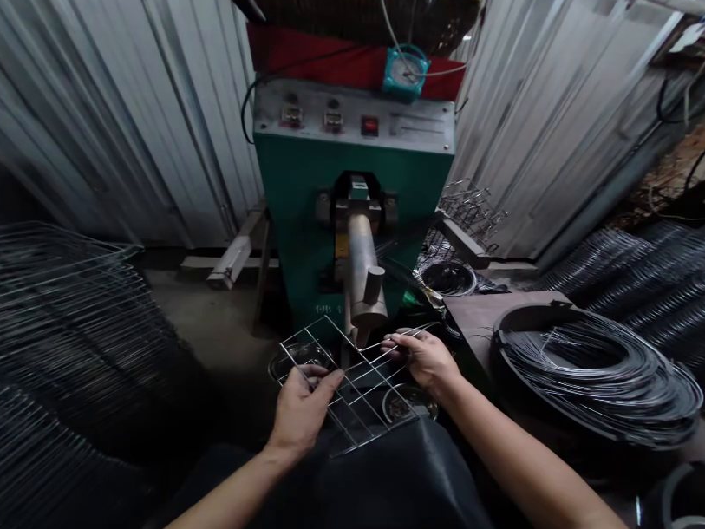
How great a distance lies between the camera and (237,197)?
4.104ft

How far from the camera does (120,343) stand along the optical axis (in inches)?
21.99

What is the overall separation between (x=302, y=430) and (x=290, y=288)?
55.9 centimetres

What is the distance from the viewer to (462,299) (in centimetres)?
84.0

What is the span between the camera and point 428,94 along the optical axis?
0.518 meters

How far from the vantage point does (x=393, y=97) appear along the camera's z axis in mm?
513

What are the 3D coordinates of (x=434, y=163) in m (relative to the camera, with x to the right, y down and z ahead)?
(0.158, -0.251, 0.523)

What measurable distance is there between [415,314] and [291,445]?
711 mm

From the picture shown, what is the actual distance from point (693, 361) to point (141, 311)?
5.381 ft

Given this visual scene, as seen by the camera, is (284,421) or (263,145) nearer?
(284,421)

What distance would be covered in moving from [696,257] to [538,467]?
1391mm

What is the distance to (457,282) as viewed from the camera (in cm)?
111.7

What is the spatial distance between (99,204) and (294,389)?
1.476 meters

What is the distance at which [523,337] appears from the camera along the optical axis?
632 mm

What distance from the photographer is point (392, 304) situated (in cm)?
82.4

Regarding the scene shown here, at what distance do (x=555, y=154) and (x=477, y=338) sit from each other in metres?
1.151

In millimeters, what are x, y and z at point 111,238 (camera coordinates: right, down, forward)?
(-1145, -157, 1532)

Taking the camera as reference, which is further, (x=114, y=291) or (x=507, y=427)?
(x=114, y=291)

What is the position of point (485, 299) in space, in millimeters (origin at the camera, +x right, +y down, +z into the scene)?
(432, 150, 830)

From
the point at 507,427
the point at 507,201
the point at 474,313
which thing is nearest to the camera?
the point at 507,427

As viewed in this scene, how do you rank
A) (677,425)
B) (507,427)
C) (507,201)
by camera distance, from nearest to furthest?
(507,427)
(677,425)
(507,201)

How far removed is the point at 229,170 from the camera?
3.801 feet

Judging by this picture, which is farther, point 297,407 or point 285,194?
point 285,194
